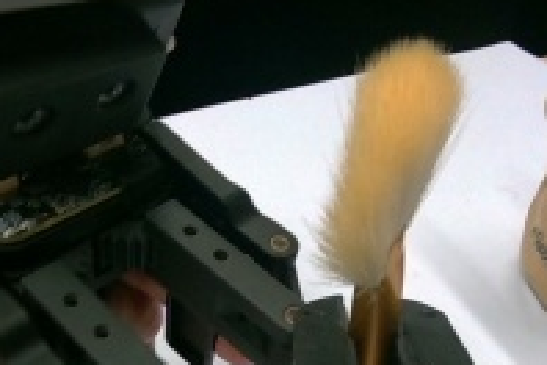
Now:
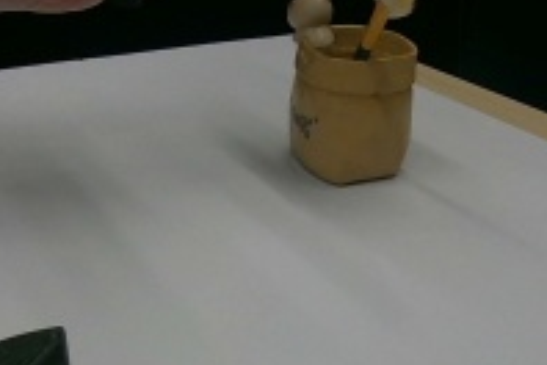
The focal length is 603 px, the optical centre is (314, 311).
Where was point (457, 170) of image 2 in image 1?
out of view
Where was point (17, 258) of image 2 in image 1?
out of view
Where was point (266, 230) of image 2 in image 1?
out of view
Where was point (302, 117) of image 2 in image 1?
out of view
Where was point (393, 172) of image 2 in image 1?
out of view
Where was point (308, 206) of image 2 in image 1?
out of view
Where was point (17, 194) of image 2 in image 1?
hidden
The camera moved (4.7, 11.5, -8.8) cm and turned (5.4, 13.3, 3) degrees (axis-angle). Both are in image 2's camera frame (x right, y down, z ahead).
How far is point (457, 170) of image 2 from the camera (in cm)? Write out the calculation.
In image 1: out of view, so can't triangulate
Depth ≈ 39.9 cm
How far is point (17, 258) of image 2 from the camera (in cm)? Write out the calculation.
In image 1: out of view, so can't triangulate
Depth ≈ 30.1 cm
